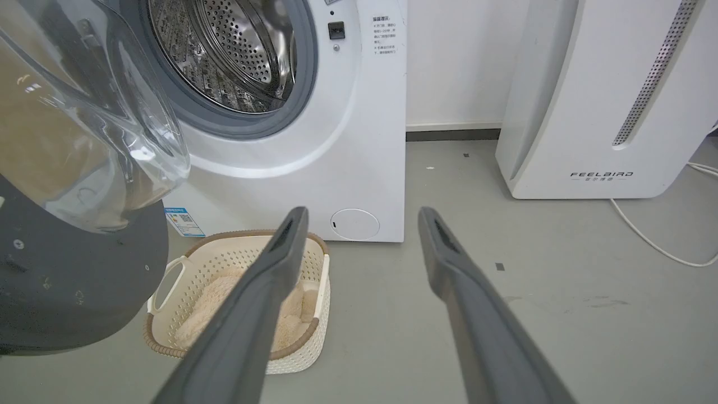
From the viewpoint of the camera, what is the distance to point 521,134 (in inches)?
26.58

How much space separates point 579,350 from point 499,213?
35.3 centimetres

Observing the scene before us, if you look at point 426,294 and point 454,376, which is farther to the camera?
point 426,294

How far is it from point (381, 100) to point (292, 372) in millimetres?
500

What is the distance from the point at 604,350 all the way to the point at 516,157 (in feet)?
1.468

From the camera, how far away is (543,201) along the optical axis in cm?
75.1

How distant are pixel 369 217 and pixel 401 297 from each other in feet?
0.599

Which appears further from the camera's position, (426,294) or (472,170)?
(472,170)

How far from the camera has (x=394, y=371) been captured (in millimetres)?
487

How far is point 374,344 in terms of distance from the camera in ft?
1.719

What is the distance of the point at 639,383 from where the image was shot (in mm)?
424

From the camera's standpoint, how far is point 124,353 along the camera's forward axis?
1.837 feet

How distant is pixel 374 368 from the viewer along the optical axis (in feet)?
1.616

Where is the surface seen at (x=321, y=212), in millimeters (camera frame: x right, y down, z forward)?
(-80, 30, 620)

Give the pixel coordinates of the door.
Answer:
(67, 292)

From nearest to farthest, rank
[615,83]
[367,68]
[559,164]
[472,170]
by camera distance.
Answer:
[367,68] < [615,83] < [559,164] < [472,170]

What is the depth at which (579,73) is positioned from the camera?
0.505m

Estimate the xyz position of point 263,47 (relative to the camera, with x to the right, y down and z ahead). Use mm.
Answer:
(-258, -418, 763)
